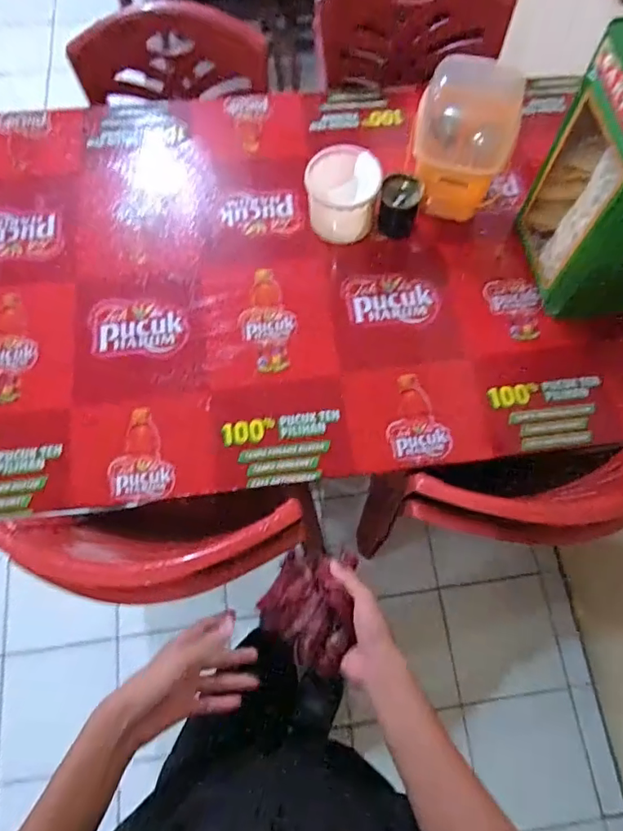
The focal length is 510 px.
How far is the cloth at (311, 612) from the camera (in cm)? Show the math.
Edge pixels: (301, 548), (301, 669)
True size ≈ 14.6 cm
Apparent size = 669 − 548 = 121 px
Distance = focal length × true size / apparent size = 510 × 14.6 / 121 = 61.5 cm
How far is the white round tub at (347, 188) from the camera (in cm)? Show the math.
Edge pixels: (343, 144), (343, 245)
True size ≈ 18.2 cm
Apparent size = 245 − 144 = 101 px
Distance = focal length × true size / apparent size = 510 × 18.2 / 101 = 91.9 cm
